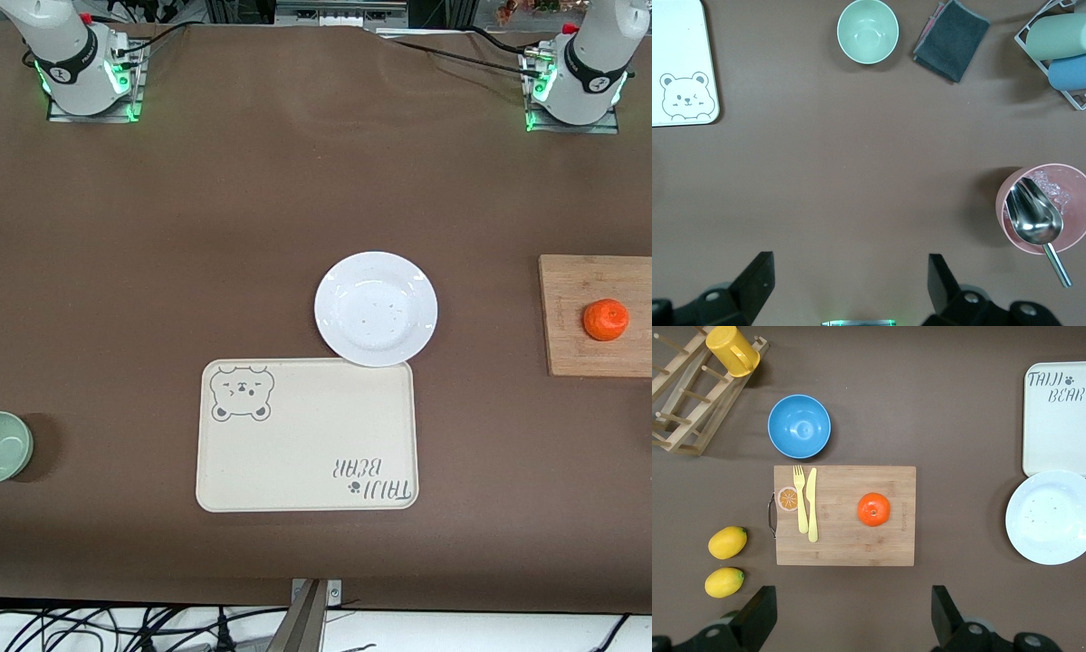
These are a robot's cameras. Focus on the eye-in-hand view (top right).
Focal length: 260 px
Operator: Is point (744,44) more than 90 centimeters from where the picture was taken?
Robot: no
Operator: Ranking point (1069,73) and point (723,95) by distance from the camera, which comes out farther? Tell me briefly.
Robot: Point (723,95) sits farther back.
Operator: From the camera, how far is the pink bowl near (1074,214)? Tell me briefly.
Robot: I'd estimate 57.0 centimeters.
